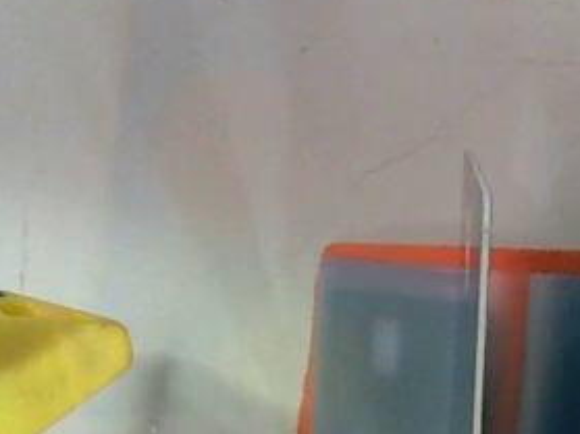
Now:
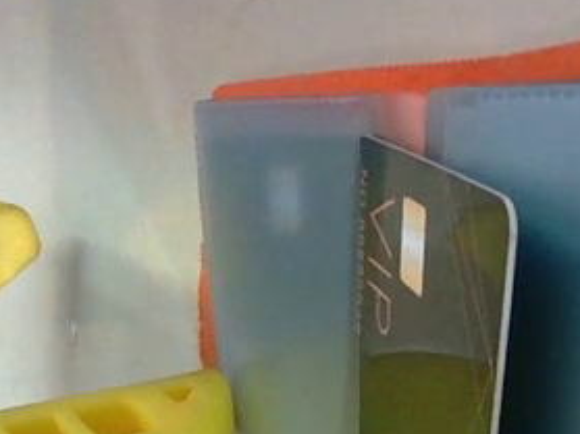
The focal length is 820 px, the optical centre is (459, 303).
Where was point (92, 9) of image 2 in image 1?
[210, 155]
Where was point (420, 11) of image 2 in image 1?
[530, 206]
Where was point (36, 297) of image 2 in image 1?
[116, 401]
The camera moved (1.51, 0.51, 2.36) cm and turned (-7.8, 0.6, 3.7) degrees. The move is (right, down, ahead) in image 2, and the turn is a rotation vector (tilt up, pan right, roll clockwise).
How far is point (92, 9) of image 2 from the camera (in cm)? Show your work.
Same point in image 1: (210, 155)
Lens distortion: small
Without the rotation = (210, 155) rotated by (7.8, -0.6, -3.7) degrees = (179, 53)
Parallax in x = 179 − 92 = 87 px
Pixels from centre = 179 − 459 = -280 px
Depth = (focal length × move right − pixels from centre × move ahead) / parallax = (820 × 1.51 − (-280) × 2.36) / 87 = (1238.2 − (-660.8)) / 87 = 1899 / 87 = 21.8 cm
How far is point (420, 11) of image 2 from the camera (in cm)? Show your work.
Same point in image 1: (530, 206)
Lens distortion: small
Without the rotation = (530, 206) rotated by (7.8, -0.6, -3.7) degrees = (513, 86)
Parallax in x = 513 − 420 = 93 px
Pixels from centre = 513 − 459 = 54 px
Depth = (focal length × move right − pixels from centre × move ahead) / parallax = (820 × 1.51 − 54 × 2.36) / 93 = (1238.2 − 127.44) / 93 = 1110.76 / 93 = 11.9 cm
